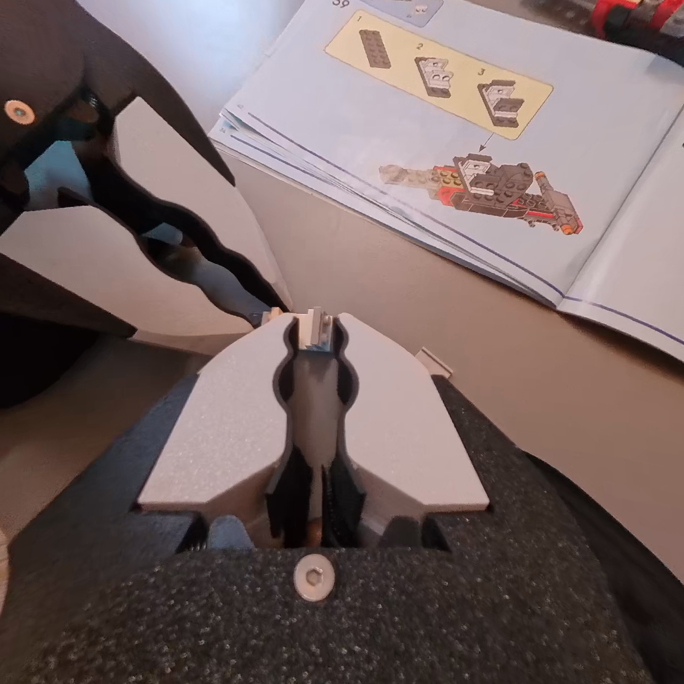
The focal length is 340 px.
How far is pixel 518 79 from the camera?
17.6 cm

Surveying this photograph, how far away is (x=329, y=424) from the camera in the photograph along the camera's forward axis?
0.149 m

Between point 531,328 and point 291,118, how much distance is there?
16.1 cm

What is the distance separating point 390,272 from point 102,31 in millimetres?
132

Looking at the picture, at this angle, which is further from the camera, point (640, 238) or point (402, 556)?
point (640, 238)

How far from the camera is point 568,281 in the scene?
0.153m

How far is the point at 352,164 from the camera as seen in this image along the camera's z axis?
174mm

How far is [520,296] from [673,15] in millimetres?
133

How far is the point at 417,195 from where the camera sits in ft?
0.549

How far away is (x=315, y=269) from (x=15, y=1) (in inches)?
4.80

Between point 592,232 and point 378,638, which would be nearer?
point 378,638

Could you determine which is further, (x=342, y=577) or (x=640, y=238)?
(x=640, y=238)

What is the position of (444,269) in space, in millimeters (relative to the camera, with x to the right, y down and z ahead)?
(46, -34, 161)

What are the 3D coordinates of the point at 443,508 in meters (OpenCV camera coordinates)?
(0.019, 0.031, 0.065)

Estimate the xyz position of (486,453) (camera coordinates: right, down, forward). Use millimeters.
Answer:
(31, 24, 77)

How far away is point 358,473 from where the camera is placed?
0.231 feet

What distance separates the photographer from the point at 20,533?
0.145m

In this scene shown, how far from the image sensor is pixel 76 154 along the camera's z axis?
0.113 meters

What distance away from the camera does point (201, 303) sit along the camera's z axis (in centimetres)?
12.1

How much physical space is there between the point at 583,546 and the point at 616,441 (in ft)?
0.337

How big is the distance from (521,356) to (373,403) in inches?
3.64
